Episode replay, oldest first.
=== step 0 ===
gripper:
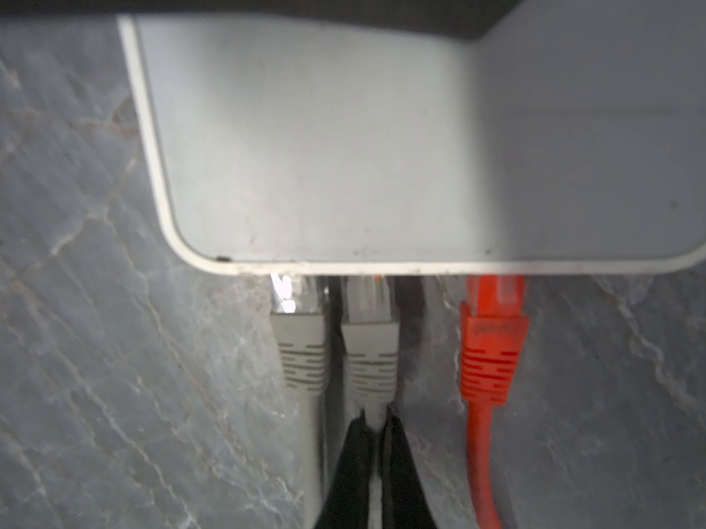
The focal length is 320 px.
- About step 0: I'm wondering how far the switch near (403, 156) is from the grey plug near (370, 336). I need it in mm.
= 40
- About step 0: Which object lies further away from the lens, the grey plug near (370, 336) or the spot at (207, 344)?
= spot at (207, 344)
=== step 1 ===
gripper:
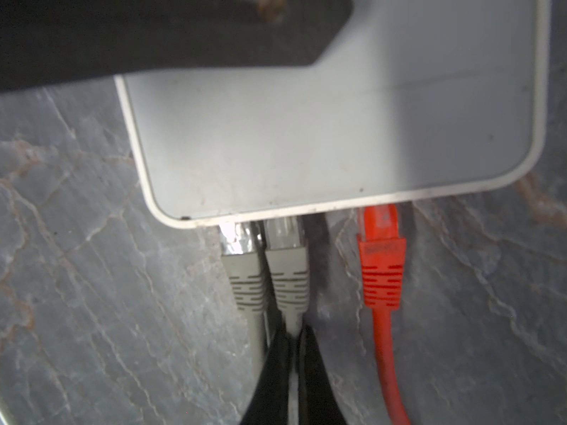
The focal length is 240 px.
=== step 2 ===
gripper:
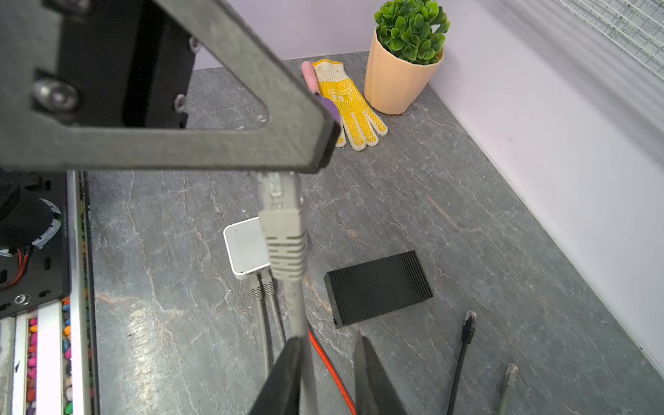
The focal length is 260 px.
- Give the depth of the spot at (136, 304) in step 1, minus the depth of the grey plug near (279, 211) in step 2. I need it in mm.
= 37
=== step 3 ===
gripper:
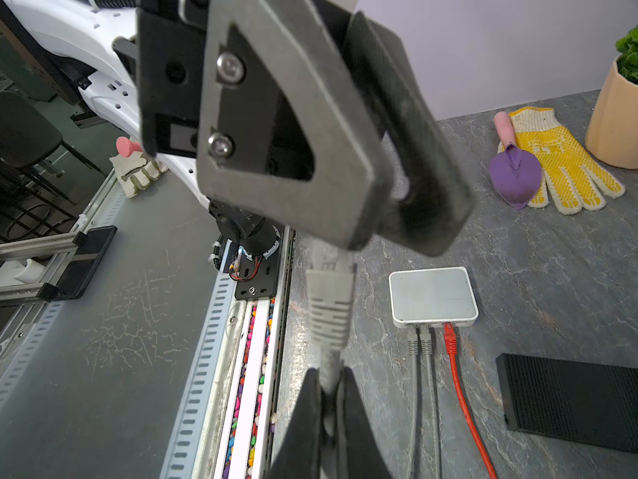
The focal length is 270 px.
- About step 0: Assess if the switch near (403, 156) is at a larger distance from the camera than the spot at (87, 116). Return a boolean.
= False
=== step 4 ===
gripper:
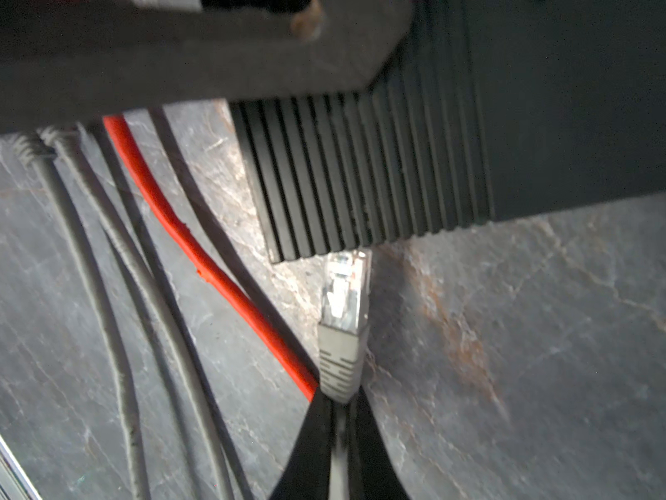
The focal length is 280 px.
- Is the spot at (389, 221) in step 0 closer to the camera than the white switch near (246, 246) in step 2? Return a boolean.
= True
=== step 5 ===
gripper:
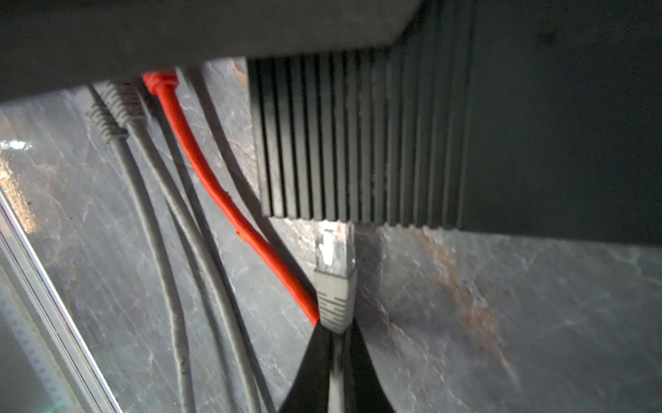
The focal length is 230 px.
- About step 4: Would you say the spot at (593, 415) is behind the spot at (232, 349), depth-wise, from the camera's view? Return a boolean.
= False
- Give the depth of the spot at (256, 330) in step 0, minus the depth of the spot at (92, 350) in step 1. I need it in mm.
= -26
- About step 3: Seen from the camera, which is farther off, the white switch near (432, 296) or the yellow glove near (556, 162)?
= yellow glove
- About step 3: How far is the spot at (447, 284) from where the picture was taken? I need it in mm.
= 358
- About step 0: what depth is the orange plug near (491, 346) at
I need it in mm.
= 71
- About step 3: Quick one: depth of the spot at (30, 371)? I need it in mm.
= 485
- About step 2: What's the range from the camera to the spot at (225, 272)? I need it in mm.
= 346
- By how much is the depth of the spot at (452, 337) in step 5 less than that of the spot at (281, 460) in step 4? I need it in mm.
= 42
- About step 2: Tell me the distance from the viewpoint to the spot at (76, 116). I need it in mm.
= 63
